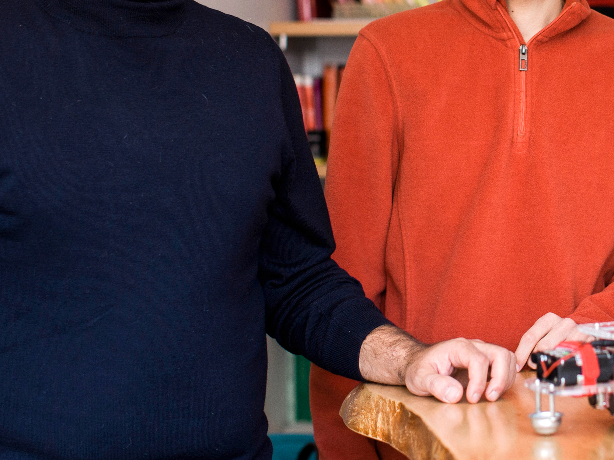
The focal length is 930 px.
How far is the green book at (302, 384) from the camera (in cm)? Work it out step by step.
Opposite edges: (302, 356), (303, 420)
Actual size ~ 23.0 cm
Size in the image = sqrt((303 - 302)**2 + (420 - 356)**2) = 64 px
Depth = focal length * actual size / size in the image = 930 * 23.0 / 64 = 334.2 cm
